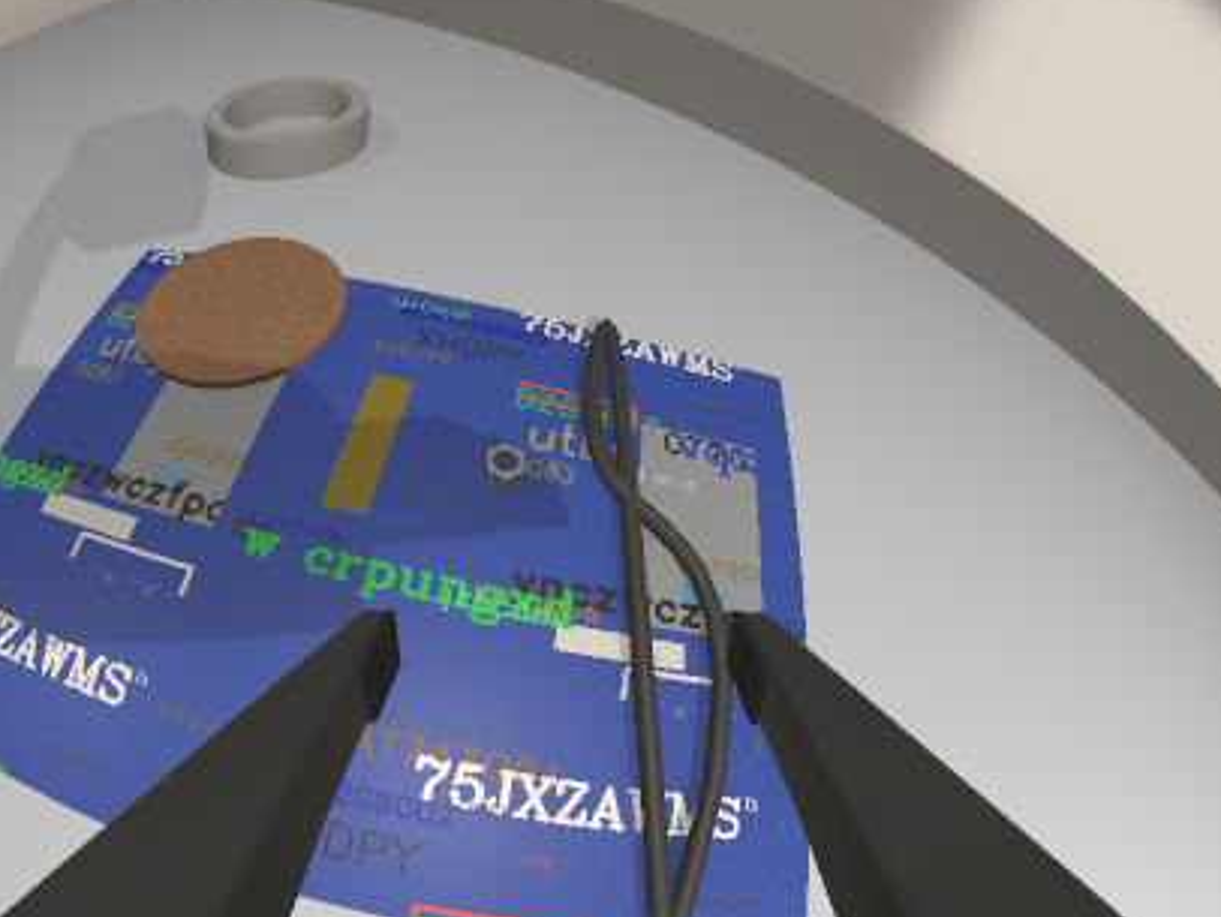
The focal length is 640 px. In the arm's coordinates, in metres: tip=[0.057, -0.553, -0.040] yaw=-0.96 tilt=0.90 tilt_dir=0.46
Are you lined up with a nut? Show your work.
Nut: at (503, 458)
Spot straight below the gripper: (527, 702)
Offset right in the image ≈ -0.011 m
Offset up in the image ≈ 0.083 m
Image right, in the arm's axes = (cos(yaw), sin(yaw)) = (cos(-0.96), sin(-0.96)) = (0.574, -0.819)
Image up, in the arm's axes = (-sin(yaw), cos(yaw)) = (0.819, 0.574)
Move = offset right * image right + offset up * image up = -0.011 * (0.574, -0.819) + 0.083 * (0.819, 0.574) = (0.062, 0.057) m
New position = tip + move = (0.057, -0.553) + (0.062, 0.057) = (0.119, -0.496) m
Length of the move = sqrt(0.062^2 + 0.057^2) = 0.084 m
Lined up (within 0.02 m)? 0.084 >= 0.02, so no
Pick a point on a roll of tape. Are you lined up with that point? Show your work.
Roll of tape: at (287, 148)
Spot straight below the gripper: (527, 702)
Offset right in the image ≈ -0.142 m
Offset up in the image ≈ 0.252 m
Image right, in the arm's axes = (cos(yaw), sin(yaw)) = (cos(-0.96), sin(-0.96)) = (0.574, -0.819)
Image up, in the arm's axes = (-sin(yaw), cos(yaw)) = (0.819, 0.574)
Move = offset right * image right + offset up * image up = -0.142 * (0.574, -0.819) + 0.252 * (0.819, 0.574) = (0.125, 0.261) m
New position = tip + move = (0.057, -0.553) + (0.125, 0.261) = (0.182, -0.292) m
Length of the move = sqrt(0.125^2 + 0.261^2) = 0.289 m
Lined up (within 0.02 m)? 0.289 >= 0.02, so no
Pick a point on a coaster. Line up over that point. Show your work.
Coaster: at (242, 314)
Spot straight below the gripper: (527, 702)
Offset right in the image ≈ -0.123 m
Offset up in the image ≈ 0.138 m
Image right, in the arm's axes = (cos(yaw), sin(yaw)) = (cos(-0.96), sin(-0.96)) = (0.574, -0.819)
Image up, in the arm's axes = (-sin(yaw), cos(yaw)) = (0.819, 0.574)
Move = offset right * image right + offset up * image up = -0.123 * (0.574, -0.819) + 0.138 * (0.819, 0.574) = (0.042, 0.180) m
New position = tip + move = (0.057, -0.553) + (0.042, 0.180) = (0.099, -0.373) m
Length of the move = sqrt(0.042^2 + 0.180^2) = 0.185 m
Lined up already (within 0.02 m)? 0.185 >= 0.02, so no
